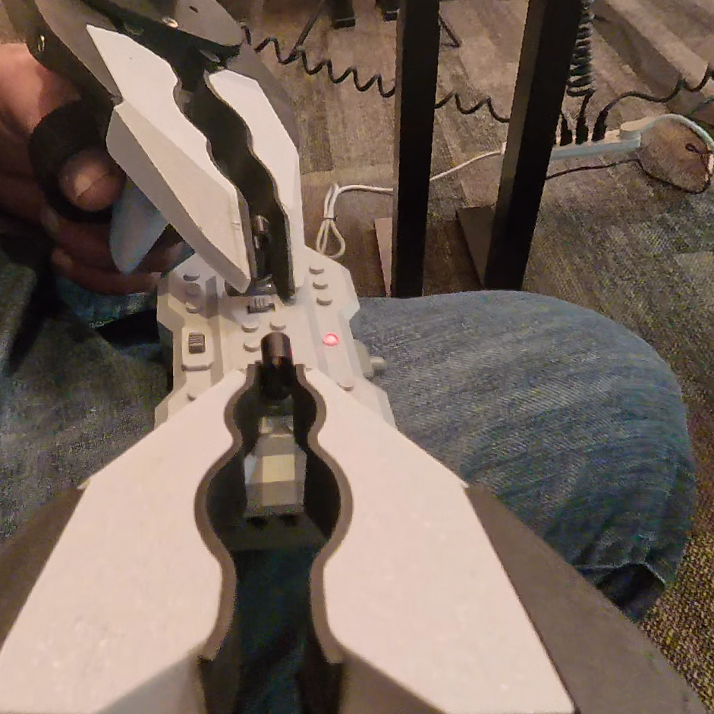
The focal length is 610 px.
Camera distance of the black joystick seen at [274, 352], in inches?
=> 5.7 in
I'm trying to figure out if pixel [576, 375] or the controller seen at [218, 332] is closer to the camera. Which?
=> the controller seen at [218, 332]
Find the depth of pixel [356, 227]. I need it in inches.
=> 58.6 in
